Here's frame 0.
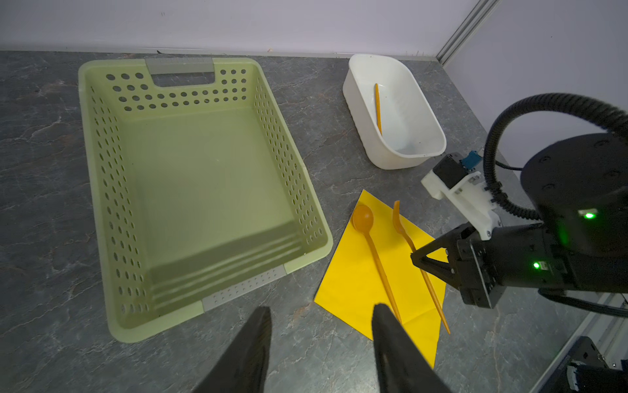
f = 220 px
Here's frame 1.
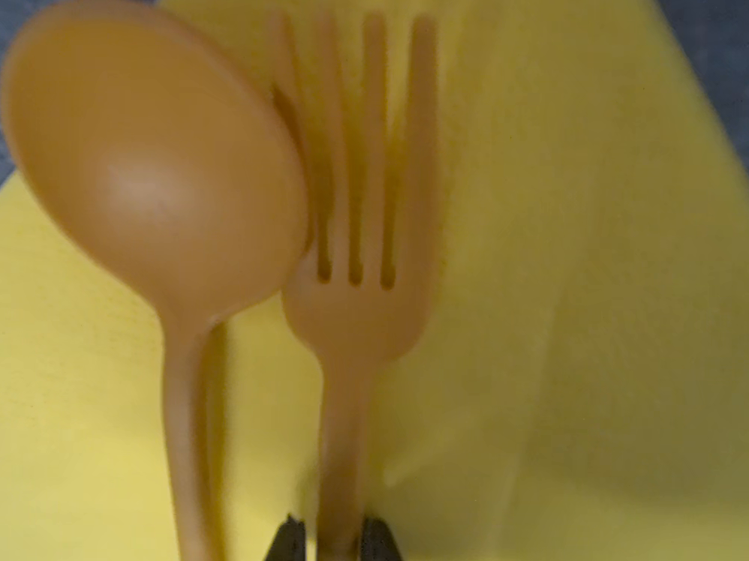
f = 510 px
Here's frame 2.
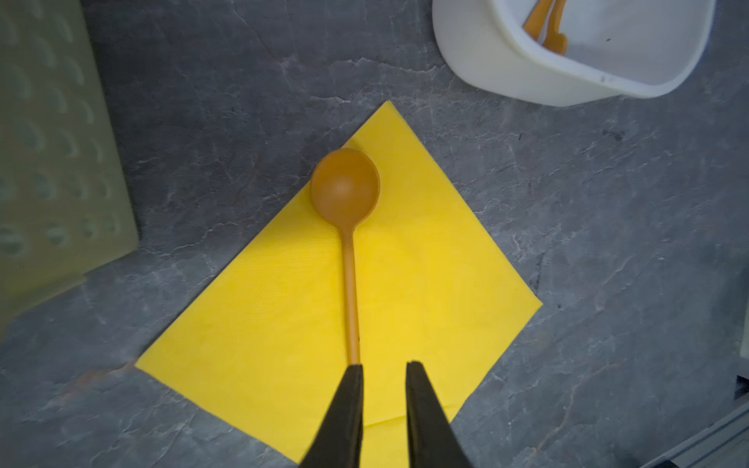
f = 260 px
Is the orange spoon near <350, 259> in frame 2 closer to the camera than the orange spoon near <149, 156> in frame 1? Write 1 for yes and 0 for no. 0
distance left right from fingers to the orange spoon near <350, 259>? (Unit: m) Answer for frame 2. 0.016m to the left
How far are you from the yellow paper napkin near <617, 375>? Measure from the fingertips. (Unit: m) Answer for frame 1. 0.059m
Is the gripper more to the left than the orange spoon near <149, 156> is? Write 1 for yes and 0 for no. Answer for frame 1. 0
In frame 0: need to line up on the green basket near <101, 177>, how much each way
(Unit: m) 0.215m to the left, 0.002m up
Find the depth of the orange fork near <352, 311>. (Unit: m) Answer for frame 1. 0.074m
